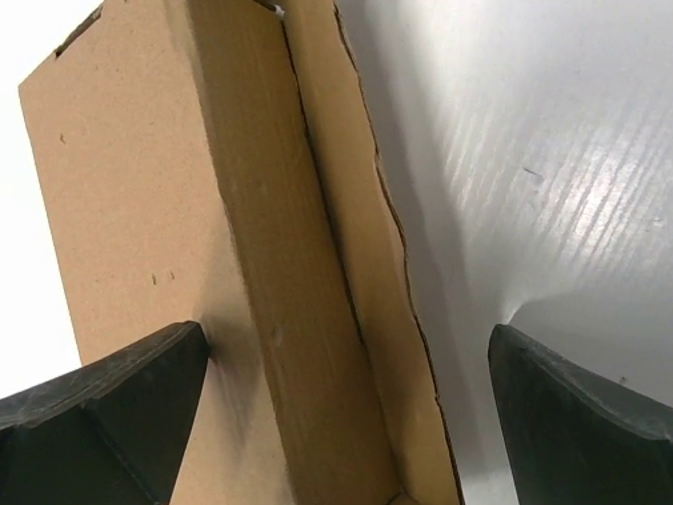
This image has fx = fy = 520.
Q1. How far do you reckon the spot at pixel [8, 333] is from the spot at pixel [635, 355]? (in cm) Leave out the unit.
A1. 40.6

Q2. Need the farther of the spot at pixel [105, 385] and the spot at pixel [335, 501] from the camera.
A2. spot at pixel [335, 501]

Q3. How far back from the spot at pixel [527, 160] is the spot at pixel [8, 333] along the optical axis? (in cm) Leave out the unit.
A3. 23.6

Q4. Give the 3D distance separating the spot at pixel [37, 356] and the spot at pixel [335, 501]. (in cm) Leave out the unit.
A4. 29.3

